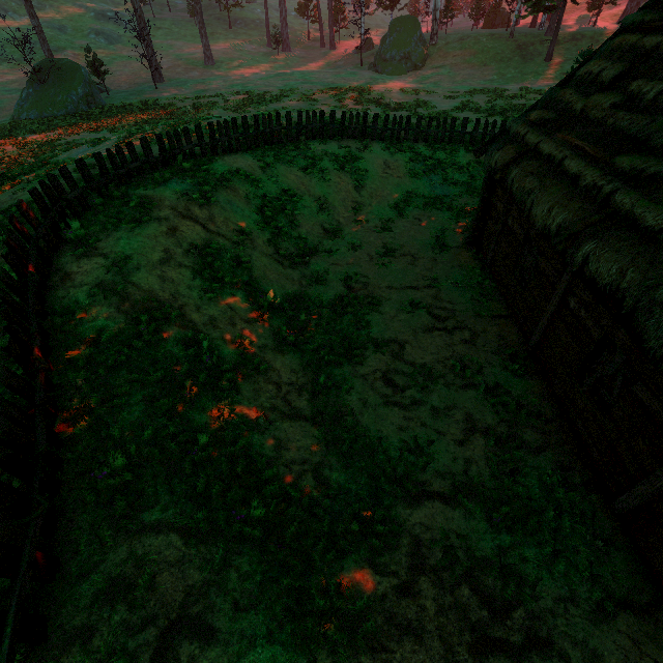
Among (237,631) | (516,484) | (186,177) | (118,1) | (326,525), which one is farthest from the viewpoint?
(118,1)

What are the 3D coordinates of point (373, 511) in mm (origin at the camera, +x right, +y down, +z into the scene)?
(766, 3283, 6055)

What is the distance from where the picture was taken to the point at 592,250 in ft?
20.0

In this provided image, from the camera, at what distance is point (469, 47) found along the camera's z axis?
3838 cm

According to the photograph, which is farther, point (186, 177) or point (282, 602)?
point (186, 177)

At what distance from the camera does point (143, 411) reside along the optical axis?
19.8ft

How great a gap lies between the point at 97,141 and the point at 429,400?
20.3m

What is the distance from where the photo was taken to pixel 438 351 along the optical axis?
29.4ft

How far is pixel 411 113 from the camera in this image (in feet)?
81.8

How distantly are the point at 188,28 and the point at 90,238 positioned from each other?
70007 mm

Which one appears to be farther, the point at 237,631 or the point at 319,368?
the point at 319,368

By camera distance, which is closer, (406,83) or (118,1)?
(406,83)

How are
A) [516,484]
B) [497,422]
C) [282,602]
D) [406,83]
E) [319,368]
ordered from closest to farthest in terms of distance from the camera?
[282,602] → [516,484] → [497,422] → [319,368] → [406,83]

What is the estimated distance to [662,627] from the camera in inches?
192

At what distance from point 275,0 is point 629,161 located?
315 ft

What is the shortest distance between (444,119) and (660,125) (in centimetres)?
1403

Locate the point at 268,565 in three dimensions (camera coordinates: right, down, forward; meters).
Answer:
(-0.92, 3.41, 4.84)

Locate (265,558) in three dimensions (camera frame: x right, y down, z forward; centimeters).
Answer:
(-96, 331, 483)

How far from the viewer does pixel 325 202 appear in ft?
49.0

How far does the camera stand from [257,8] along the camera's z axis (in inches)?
2520

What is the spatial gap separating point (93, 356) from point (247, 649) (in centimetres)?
551

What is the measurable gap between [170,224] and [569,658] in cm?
1223

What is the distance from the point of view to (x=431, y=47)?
4112cm
